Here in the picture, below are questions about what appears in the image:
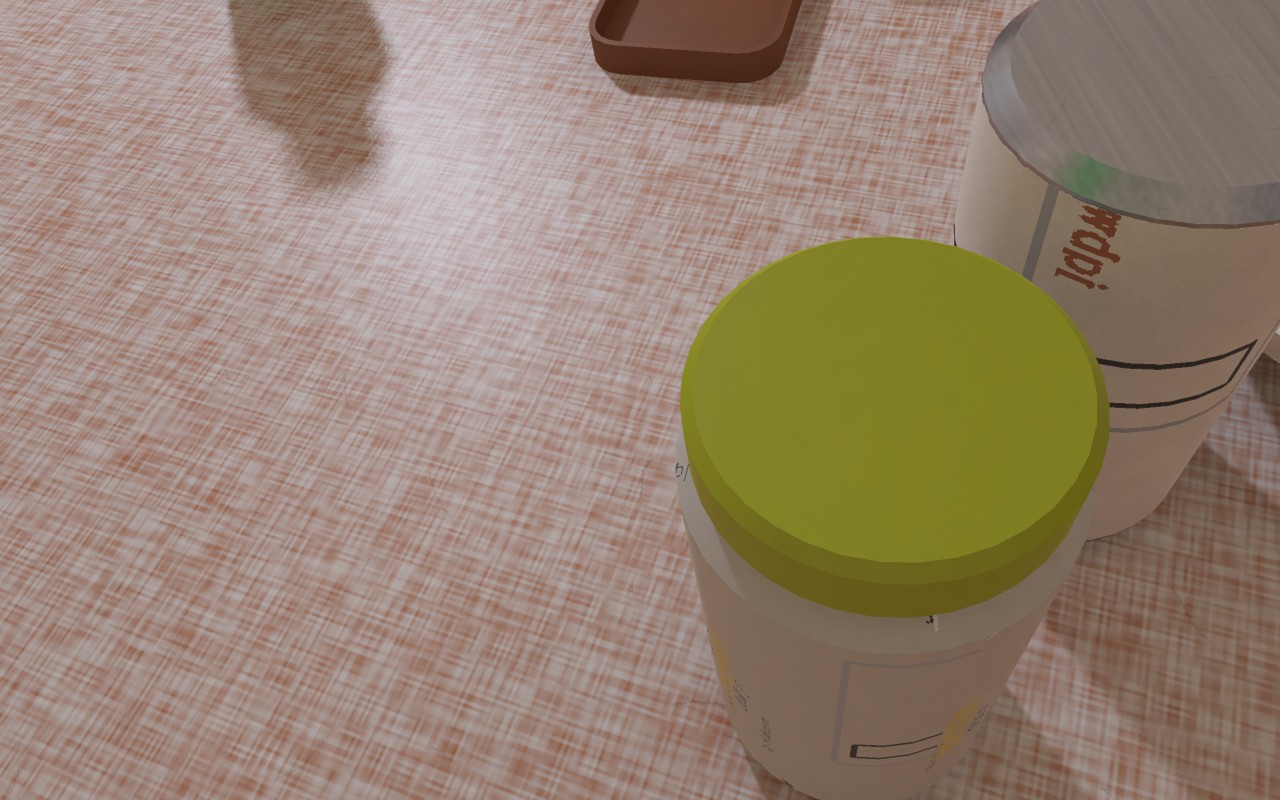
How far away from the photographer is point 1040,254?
0.561ft

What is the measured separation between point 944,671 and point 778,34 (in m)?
0.277

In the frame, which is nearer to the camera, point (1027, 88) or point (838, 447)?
point (838, 447)

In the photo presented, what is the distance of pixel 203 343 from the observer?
1.067 ft

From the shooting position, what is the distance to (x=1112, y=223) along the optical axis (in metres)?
0.156

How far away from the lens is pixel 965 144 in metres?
0.329

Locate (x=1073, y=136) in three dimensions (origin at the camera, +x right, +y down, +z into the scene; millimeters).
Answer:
(71, -43, 158)

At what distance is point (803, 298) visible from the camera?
5.57 inches

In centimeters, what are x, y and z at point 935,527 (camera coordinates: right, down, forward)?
(3.6, 1.6, 11.9)

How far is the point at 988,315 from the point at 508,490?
0.170 metres

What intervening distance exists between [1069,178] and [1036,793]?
138mm

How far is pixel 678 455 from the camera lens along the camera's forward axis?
0.152 m

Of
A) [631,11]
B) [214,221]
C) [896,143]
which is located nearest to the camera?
[896,143]

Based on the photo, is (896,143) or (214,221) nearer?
(896,143)

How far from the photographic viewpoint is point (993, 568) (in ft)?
0.384

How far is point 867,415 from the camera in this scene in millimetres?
129

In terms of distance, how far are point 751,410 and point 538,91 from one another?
0.278 meters
